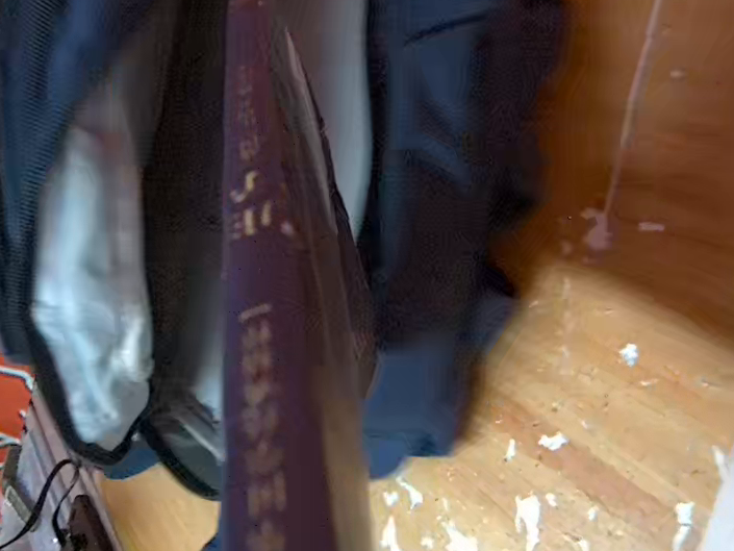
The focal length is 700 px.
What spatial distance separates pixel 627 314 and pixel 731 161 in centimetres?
6.0

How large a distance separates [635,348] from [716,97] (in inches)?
3.39

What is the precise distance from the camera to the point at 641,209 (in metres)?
0.261

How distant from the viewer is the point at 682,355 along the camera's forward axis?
24.4 centimetres

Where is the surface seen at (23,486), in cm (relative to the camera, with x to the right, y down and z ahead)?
(-38.2, 21.7, 76.8)

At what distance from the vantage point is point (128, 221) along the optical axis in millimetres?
226

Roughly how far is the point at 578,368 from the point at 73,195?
0.624 ft

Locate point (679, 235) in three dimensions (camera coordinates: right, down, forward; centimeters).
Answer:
(10.8, -1.4, 24.9)

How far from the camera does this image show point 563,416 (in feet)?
0.903

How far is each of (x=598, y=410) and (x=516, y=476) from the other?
0.145 feet

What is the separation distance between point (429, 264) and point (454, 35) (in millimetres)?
74

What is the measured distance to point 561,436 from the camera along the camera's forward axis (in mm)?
275

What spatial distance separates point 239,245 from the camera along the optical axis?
79 millimetres

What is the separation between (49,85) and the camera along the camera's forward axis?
202 millimetres

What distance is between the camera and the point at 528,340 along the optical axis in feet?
0.956

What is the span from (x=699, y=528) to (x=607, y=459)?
0.035m

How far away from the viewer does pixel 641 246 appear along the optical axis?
259 mm

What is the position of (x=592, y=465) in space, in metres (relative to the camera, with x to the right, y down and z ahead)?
(0.081, 0.064, 0.264)
